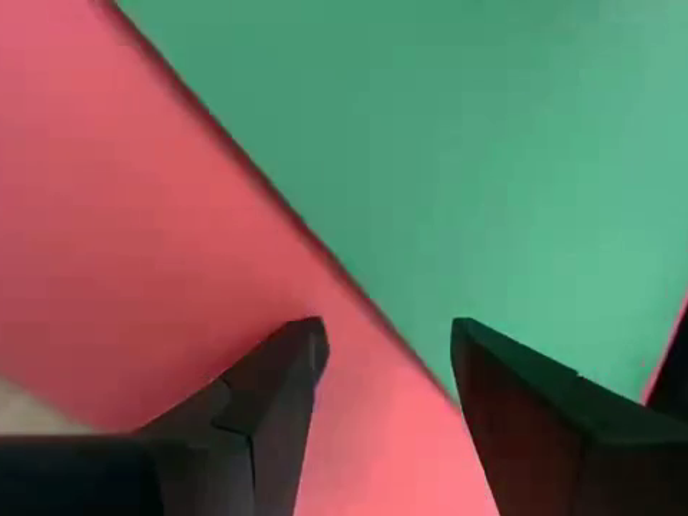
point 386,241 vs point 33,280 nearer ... point 33,280
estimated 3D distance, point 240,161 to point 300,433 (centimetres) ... 5.4
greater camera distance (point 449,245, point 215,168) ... point 449,245
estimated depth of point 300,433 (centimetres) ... 8.6
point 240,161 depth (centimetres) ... 9.2
